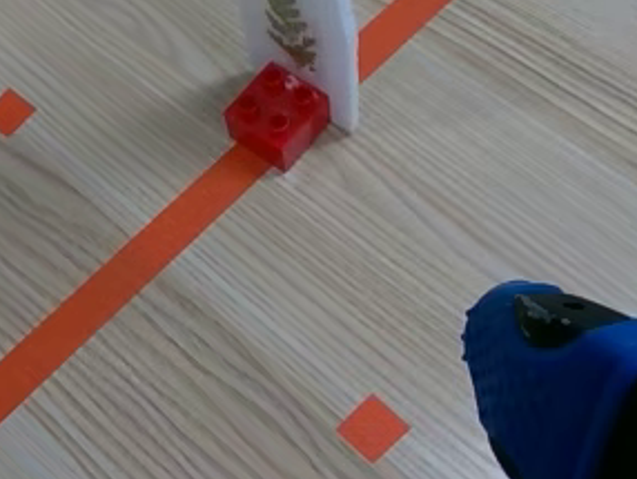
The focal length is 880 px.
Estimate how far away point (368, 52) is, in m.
0.399
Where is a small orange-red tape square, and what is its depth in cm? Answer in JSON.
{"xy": [373, 428], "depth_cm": 32.9}
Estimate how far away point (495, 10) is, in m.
0.402
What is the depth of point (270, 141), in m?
0.366
